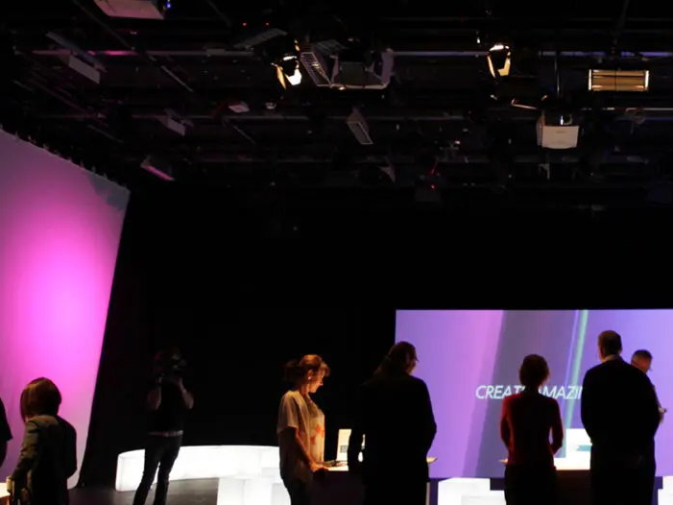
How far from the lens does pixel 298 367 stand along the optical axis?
552cm

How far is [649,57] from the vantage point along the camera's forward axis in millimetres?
7358

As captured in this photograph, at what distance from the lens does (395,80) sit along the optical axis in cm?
830

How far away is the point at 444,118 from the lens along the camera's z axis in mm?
8864

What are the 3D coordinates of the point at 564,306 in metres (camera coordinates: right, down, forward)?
(3.28, 0.78, 12.12)

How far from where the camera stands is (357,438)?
490cm

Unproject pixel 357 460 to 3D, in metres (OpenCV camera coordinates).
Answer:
(0.16, 1.15, 4.99)

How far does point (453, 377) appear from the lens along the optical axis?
10.2 m

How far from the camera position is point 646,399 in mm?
4629

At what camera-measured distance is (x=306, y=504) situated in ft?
18.1

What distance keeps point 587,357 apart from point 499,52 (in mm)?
4682

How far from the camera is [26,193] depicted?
9.78 m

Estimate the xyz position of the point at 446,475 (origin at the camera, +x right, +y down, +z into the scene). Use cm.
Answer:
(131, 254, 1000)

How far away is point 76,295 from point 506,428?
704 cm
